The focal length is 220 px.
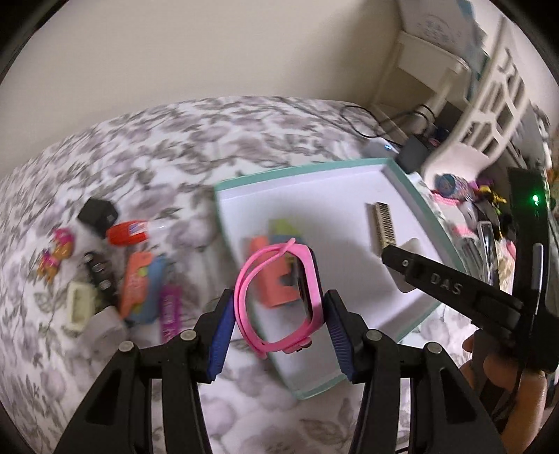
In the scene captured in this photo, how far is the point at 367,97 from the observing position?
20.14 inches

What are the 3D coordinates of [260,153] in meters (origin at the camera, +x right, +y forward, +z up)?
(-0.028, 0.306, 0.131)

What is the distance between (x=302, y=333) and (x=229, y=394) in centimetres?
12.0

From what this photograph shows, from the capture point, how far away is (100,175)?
0.24 metres

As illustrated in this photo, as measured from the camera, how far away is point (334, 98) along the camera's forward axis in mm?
498

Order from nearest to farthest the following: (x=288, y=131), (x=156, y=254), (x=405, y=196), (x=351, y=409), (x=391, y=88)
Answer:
(x=351, y=409)
(x=156, y=254)
(x=405, y=196)
(x=288, y=131)
(x=391, y=88)

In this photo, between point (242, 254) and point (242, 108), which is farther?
point (242, 108)

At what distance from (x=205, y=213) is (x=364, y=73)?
1.906 feet

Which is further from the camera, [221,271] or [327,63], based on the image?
[327,63]

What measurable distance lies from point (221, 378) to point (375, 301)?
18.0cm

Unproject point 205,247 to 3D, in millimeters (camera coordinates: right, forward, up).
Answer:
(-79, 223, -8)

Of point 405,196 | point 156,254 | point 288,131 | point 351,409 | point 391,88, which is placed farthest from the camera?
point 391,88

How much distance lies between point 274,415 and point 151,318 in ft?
0.48

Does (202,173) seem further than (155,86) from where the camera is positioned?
No

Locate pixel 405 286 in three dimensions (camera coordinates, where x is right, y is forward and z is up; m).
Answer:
(0.120, 0.175, -0.044)

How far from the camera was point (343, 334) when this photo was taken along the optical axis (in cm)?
7.9

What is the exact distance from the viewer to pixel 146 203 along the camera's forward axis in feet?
0.78

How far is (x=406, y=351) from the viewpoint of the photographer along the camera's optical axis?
6.7 centimetres

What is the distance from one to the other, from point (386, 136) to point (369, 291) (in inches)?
15.75

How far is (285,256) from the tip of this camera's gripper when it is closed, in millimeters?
80

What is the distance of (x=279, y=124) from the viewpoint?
0.36m

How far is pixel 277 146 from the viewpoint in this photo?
32.0 centimetres

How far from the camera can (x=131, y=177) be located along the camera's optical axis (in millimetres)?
250

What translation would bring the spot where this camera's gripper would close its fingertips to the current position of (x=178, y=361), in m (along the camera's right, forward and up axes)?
(-0.034, -0.071, -0.007)

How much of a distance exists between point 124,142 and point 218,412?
43.2 cm

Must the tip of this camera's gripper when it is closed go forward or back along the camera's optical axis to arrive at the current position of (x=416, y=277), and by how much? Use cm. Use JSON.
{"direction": "back", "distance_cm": 1.9}

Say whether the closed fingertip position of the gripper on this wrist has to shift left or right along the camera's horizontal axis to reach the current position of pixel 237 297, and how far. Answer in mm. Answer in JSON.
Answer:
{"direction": "left", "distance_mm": 23}
